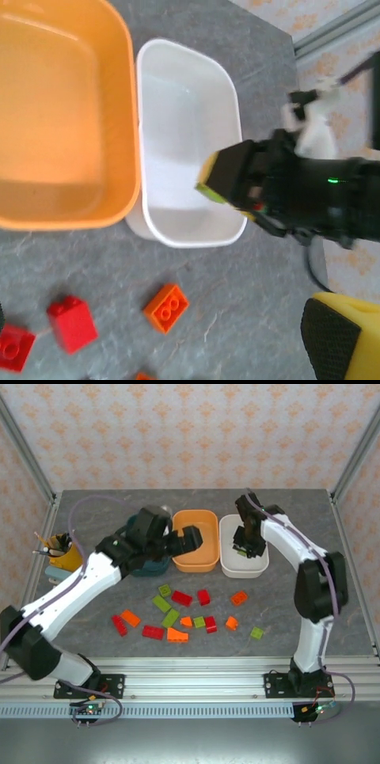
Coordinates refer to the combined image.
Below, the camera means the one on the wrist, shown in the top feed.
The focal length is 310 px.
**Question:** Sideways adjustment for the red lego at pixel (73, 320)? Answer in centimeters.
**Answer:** 7.3 centimeters to the left, more or less.

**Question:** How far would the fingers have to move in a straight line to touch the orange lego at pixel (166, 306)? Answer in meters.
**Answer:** The orange lego at pixel (166, 306) is 0.287 meters away.

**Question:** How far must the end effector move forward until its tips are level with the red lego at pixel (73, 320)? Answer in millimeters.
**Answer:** Around 137 millimeters forward.

